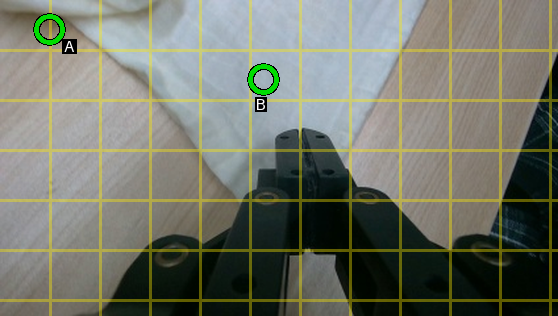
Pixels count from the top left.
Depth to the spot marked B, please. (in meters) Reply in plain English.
Depth: 0.118 m.
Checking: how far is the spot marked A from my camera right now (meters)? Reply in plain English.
Roughly 0.106 m.
